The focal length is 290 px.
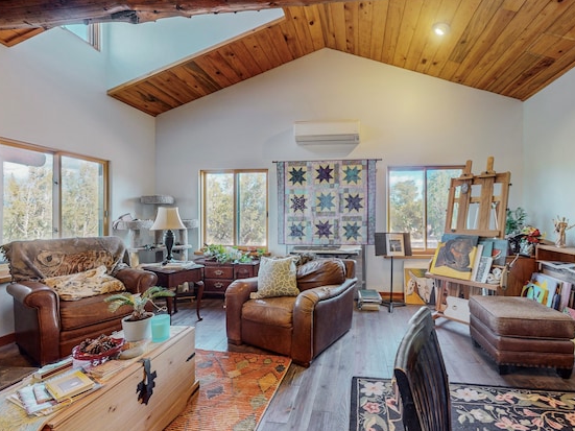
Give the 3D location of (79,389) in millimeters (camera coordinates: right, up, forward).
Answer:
(-919, -776, 1353)

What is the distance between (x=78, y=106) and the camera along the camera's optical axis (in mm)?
3759

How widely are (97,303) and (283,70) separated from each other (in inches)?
156

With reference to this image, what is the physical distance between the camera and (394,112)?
4.27 m

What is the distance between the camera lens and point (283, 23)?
142 inches

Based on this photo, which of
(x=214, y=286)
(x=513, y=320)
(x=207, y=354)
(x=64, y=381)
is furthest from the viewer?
(x=214, y=286)

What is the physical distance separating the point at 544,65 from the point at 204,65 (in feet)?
13.5

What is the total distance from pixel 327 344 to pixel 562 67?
3.84 meters

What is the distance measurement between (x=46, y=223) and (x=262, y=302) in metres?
2.73

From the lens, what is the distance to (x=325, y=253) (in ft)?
13.9

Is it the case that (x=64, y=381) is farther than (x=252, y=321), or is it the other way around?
(x=252, y=321)

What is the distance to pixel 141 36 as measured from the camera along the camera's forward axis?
158 inches

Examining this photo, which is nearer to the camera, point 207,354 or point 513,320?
point 513,320

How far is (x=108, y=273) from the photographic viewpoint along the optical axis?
131 inches

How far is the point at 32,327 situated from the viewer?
8.24 ft

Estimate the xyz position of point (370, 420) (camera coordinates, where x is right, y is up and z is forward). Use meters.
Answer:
(0.52, -1.27, 1.78)

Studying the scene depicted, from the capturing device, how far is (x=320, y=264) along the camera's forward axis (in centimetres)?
298

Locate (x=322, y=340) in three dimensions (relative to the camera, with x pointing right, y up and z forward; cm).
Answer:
(32, -112, 260)

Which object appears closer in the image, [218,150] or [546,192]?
[546,192]

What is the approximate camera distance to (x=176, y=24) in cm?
387

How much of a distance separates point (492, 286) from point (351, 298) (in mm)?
1405

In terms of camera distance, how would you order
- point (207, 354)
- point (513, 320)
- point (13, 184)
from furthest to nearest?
point (13, 184) → point (207, 354) → point (513, 320)

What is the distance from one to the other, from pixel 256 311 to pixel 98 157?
3.09 m
